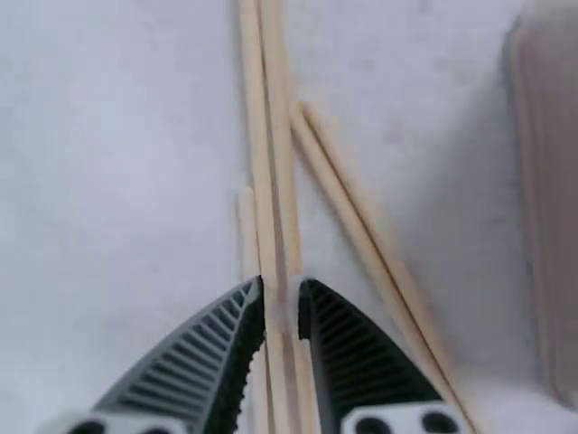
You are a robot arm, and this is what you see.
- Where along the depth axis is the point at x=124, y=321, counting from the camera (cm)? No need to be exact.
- About 15 cm.
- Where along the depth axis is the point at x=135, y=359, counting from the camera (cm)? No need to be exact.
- About 15 cm.
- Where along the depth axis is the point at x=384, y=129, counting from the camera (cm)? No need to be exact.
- About 13 cm.
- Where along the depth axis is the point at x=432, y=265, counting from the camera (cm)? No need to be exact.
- About 14 cm.
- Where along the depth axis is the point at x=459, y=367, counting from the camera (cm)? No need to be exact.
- About 14 cm.
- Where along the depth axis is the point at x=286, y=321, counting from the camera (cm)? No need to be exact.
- About 14 cm.
